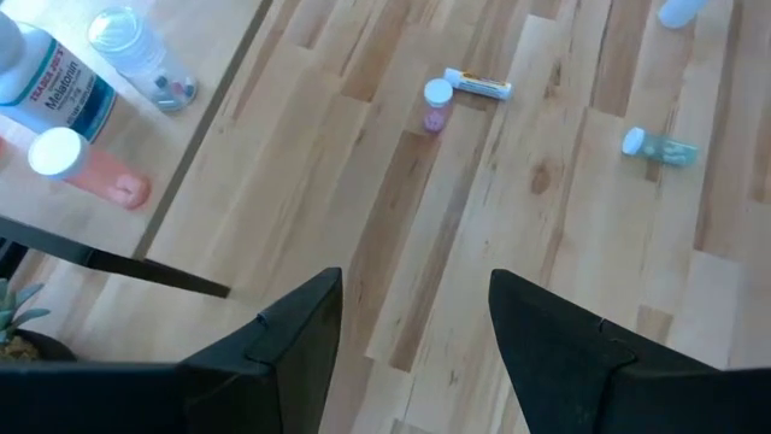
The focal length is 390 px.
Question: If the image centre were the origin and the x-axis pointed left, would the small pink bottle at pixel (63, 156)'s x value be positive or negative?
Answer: positive

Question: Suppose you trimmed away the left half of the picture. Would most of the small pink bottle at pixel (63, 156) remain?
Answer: no

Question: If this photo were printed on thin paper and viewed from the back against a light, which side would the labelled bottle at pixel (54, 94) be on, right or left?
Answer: right

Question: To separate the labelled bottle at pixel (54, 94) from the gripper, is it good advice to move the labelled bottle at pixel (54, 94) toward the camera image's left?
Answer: yes

